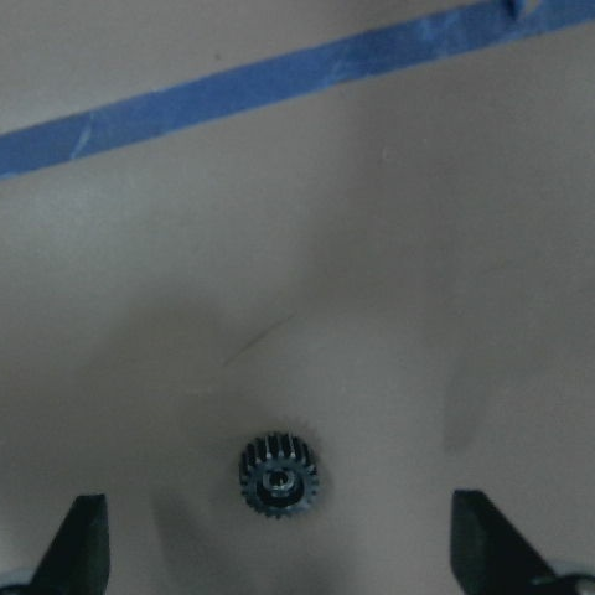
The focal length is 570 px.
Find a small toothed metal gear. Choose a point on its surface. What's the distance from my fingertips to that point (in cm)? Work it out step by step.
Where the fingertips would meet: pixel (276, 505), depth ≈ 16.0 cm
Small toothed metal gear: pixel (279, 477), depth ≈ 16.5 cm
Ahead = object depth - fingertip depth = 16.5 - 16.0 = 0.5 cm
Right of the fingertips ≈ 0.1 cm
Down from the fingertips ≈ -0.6 cm
Distance = √(ahead² + right² + down²) = √(0.5² + 0.1² + (-0.6)²) = 0.8 cm
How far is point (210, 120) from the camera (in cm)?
13.9
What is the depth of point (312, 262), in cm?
15.0
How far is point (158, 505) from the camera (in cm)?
17.2
